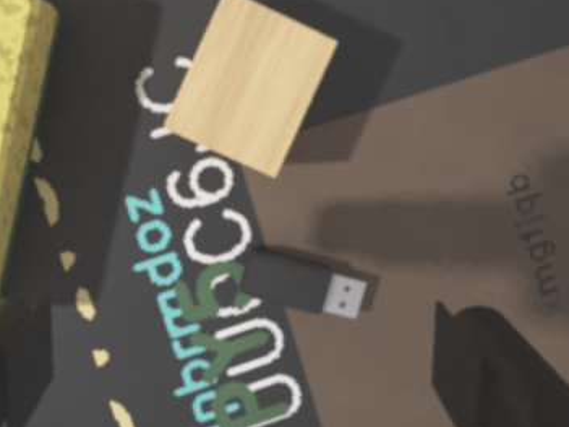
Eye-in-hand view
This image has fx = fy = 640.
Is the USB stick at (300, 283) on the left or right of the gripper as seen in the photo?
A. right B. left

A

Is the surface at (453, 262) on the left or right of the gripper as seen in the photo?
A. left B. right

B

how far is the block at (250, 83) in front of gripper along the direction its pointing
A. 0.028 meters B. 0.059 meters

B

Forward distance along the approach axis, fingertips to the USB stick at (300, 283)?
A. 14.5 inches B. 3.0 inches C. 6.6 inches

B

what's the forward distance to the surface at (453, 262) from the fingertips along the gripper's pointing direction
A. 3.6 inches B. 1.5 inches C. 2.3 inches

A

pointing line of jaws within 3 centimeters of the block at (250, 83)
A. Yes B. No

B

